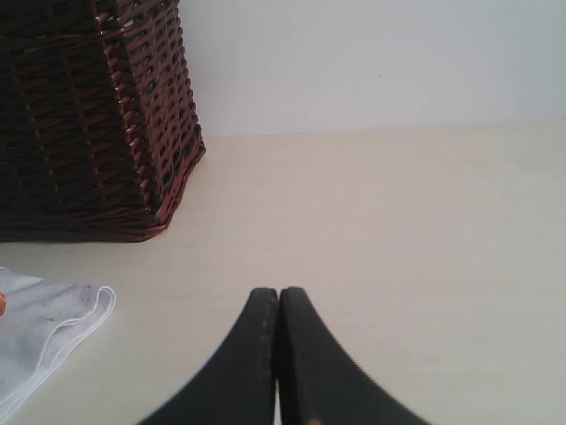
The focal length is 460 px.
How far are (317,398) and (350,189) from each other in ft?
1.53

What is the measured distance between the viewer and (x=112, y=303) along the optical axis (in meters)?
0.40

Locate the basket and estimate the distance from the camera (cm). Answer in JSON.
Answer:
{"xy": [71, 117], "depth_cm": 41.4}

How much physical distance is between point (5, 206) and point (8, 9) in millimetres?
204

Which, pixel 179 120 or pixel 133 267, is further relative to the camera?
pixel 179 120

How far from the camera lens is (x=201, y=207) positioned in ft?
1.69

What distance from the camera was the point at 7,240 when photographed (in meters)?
0.48

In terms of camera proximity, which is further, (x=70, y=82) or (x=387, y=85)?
(x=387, y=85)

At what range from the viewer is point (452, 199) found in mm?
499

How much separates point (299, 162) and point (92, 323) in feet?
1.04

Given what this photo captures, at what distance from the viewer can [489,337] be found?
0.35 metres

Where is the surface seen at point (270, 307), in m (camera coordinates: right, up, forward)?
(-0.003, -0.021, 0.104)

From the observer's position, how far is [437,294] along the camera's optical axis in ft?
1.26

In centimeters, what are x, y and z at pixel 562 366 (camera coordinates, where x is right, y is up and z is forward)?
(18.9, -10.3, 32.2)

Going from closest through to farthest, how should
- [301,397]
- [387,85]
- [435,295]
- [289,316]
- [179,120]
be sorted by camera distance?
[301,397], [289,316], [435,295], [179,120], [387,85]

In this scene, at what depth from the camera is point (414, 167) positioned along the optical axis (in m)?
0.56

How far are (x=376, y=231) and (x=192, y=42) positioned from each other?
34.6 centimetres

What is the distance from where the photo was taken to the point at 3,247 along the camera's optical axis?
47.5 centimetres
